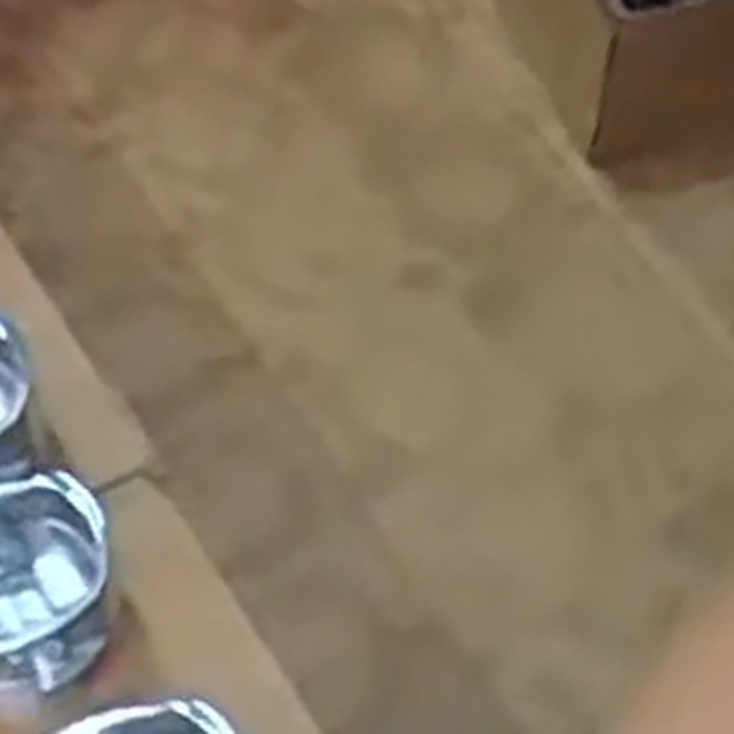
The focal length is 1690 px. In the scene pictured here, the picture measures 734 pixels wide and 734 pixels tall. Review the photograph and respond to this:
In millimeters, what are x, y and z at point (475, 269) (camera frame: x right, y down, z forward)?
(51, -46, 807)

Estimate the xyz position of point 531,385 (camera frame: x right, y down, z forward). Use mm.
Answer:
(76, 9, 782)

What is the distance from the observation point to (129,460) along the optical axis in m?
0.65

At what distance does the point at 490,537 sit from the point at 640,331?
126mm

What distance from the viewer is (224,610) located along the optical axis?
0.59 metres

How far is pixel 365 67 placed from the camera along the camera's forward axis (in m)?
0.90

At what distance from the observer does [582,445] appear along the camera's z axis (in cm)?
77.3

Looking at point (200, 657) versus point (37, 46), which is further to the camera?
point (37, 46)

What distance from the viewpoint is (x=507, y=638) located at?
721mm

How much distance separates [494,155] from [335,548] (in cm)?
24.6

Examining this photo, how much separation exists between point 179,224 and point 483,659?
272 millimetres

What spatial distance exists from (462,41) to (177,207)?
181 mm

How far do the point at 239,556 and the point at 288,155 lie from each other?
238 millimetres

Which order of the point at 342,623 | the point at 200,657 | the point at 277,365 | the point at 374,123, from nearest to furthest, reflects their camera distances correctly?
the point at 200,657 → the point at 342,623 → the point at 277,365 → the point at 374,123

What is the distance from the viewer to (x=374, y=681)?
2.262ft

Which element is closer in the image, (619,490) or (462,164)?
(619,490)

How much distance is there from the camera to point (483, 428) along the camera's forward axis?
0.77 m

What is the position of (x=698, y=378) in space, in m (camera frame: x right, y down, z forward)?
(0.153, 0.006, 0.788)

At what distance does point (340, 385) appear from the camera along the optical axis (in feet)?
2.52

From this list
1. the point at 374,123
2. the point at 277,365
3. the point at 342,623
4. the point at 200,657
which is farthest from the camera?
the point at 374,123

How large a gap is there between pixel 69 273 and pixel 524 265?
0.722 feet

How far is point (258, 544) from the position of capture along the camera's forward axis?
73.2 cm

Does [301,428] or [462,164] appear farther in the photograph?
[462,164]
